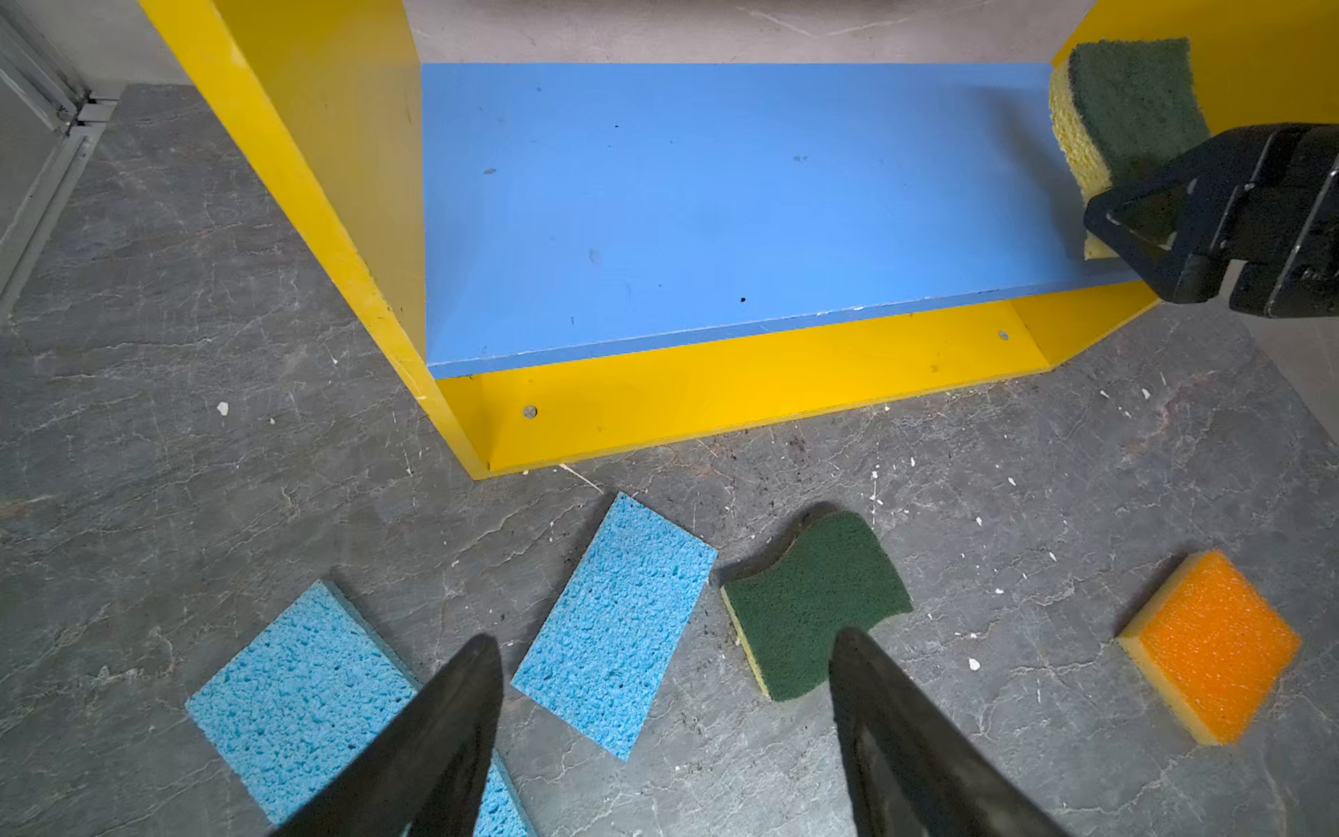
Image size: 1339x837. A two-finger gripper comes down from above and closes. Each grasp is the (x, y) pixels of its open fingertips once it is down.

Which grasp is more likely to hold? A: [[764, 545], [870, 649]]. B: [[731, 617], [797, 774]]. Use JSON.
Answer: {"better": "A", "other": "finger_hits_object"}

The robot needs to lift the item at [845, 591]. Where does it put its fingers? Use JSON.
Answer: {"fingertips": [[769, 533], [838, 647]]}

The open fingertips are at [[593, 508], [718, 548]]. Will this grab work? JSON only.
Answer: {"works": false, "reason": "off_balance"}

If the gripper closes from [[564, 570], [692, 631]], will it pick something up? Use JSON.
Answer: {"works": true}

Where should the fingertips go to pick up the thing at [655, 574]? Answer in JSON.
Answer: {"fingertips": [[561, 575], [683, 654]]}

